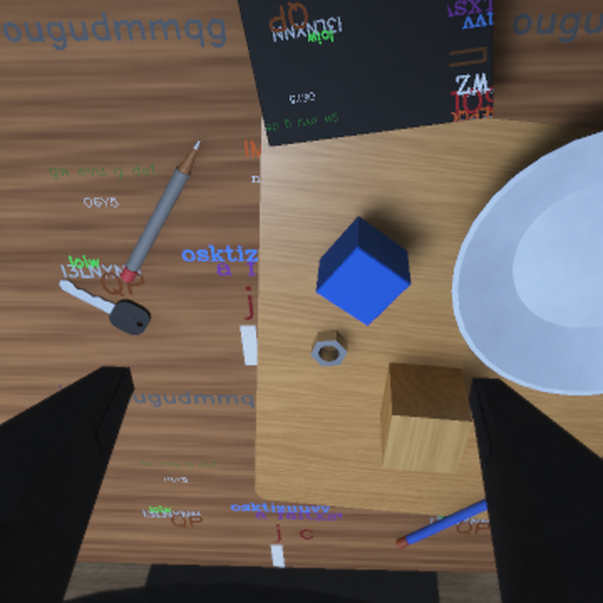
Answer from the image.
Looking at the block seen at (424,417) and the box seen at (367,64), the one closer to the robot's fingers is the box.
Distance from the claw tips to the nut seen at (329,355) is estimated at twenty-two centimetres.
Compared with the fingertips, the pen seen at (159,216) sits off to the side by nine centimetres to the left.
